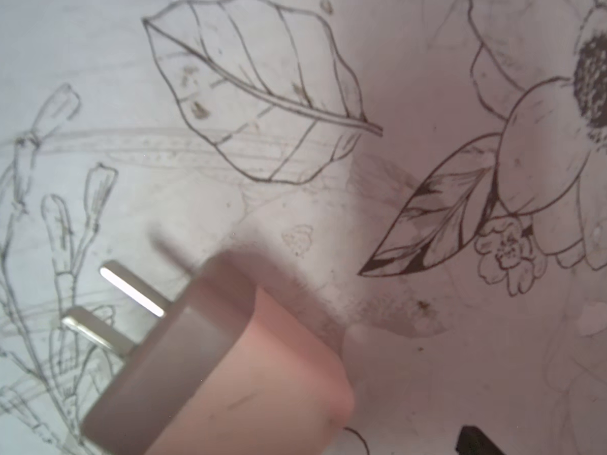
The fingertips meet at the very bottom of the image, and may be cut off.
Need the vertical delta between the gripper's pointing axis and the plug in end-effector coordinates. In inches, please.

up 1.3

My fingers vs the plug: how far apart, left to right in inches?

left 0.8

